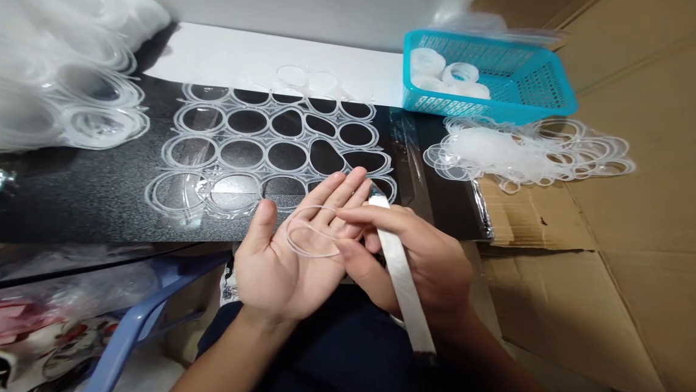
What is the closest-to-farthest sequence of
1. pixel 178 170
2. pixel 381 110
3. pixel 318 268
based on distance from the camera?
pixel 318 268 → pixel 178 170 → pixel 381 110

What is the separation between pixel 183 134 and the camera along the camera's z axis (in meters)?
0.243

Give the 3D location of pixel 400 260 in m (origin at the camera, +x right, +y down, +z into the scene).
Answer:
(0.033, 0.055, 0.126)

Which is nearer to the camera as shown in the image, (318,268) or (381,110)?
(318,268)

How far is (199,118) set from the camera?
256mm

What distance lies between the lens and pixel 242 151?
25.4cm

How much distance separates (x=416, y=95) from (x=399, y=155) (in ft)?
0.405

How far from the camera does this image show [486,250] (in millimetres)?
455

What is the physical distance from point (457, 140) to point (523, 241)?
22.5cm

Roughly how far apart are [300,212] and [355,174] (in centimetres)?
6.9

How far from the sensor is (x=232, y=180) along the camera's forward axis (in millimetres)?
239

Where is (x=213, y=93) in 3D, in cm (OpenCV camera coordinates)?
(-20.6, -20.8, 26.9)

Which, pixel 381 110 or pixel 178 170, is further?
pixel 381 110

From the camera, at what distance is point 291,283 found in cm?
15.0

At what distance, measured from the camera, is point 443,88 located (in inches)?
12.46

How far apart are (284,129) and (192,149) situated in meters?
0.130

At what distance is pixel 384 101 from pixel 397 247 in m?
0.344

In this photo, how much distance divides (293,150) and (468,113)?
0.309 m

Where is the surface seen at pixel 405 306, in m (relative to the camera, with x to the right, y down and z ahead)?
(0.035, 0.091, 0.123)

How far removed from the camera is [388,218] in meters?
0.112

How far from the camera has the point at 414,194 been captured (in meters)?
0.290

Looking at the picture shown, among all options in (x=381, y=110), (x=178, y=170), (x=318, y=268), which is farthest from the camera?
(x=381, y=110)
